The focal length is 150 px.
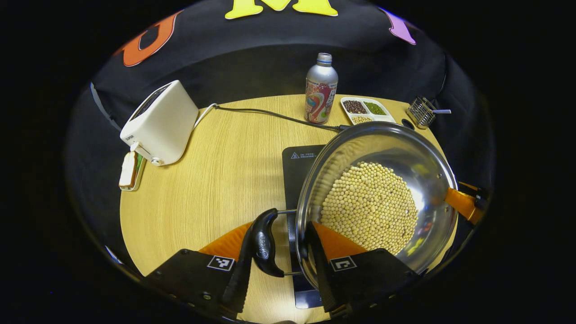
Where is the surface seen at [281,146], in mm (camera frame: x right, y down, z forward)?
(-11, -41, 293)

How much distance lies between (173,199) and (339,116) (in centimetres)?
45.5

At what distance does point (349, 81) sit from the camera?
40.2 cm

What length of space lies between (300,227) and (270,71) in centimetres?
46.2

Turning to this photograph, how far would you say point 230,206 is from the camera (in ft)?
0.779

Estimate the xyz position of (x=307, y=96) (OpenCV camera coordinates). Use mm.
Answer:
(40, -154, 256)

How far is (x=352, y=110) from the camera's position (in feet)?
1.039

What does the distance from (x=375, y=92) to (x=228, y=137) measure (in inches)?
22.60

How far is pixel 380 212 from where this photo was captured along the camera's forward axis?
6.28 inches

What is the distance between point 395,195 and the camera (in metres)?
0.170

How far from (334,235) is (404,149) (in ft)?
0.555

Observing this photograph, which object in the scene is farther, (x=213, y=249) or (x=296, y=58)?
(x=296, y=58)

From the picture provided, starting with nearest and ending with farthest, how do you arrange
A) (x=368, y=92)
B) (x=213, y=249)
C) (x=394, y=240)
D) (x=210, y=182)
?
1. (x=213, y=249)
2. (x=394, y=240)
3. (x=210, y=182)
4. (x=368, y=92)

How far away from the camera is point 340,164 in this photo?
175mm

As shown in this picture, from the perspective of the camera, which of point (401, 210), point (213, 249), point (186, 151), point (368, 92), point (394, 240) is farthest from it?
point (368, 92)

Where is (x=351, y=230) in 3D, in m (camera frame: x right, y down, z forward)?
(0.081, 0.094, 0.150)

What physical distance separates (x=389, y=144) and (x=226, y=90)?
480 millimetres

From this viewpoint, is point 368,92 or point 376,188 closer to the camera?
point 376,188

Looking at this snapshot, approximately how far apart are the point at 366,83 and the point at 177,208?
0.726 meters

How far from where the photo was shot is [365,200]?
168 millimetres

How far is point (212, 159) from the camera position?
28.9cm

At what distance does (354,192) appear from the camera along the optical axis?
17.5 centimetres

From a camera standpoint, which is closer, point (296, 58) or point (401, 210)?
point (401, 210)
